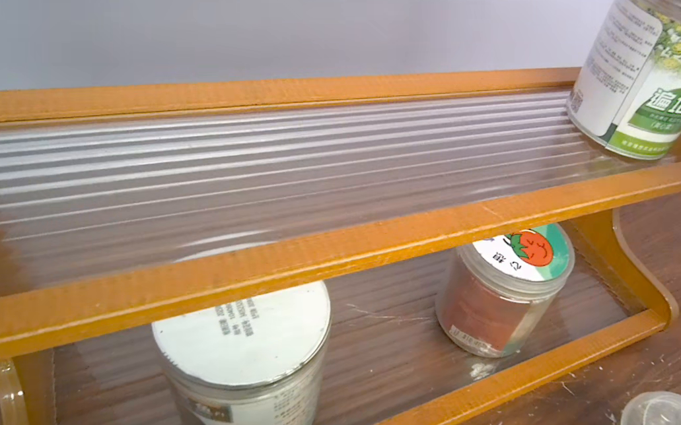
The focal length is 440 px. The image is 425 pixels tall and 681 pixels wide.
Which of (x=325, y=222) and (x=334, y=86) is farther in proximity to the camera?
(x=334, y=86)

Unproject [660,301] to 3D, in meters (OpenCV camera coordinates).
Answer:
(0.293, 0.076, 0.362)

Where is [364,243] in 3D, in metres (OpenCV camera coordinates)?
(0.012, 0.014, 0.199)

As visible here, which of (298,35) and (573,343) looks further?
(298,35)

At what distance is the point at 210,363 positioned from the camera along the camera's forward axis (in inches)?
8.10

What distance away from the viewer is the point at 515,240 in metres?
0.29

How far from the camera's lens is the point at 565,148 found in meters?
0.29

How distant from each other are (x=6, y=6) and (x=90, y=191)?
31.4cm

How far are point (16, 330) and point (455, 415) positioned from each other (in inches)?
9.59

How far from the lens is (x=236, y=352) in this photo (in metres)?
0.21

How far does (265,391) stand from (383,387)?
0.14 metres

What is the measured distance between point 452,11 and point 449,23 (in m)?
0.01

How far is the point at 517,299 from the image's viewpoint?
0.28m

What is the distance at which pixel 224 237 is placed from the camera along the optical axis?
208 millimetres

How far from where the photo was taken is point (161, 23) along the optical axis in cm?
48.6

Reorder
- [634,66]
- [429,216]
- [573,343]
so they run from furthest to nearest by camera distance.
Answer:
[573,343], [634,66], [429,216]

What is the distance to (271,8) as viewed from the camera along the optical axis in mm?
507

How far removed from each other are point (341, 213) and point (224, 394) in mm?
95

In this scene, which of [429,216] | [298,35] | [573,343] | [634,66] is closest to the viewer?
[429,216]

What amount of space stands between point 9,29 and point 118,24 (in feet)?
0.27

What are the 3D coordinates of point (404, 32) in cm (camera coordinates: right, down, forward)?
(8.5, -20.9, 56.9)

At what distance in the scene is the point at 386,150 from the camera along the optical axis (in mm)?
262

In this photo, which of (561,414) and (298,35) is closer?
(561,414)
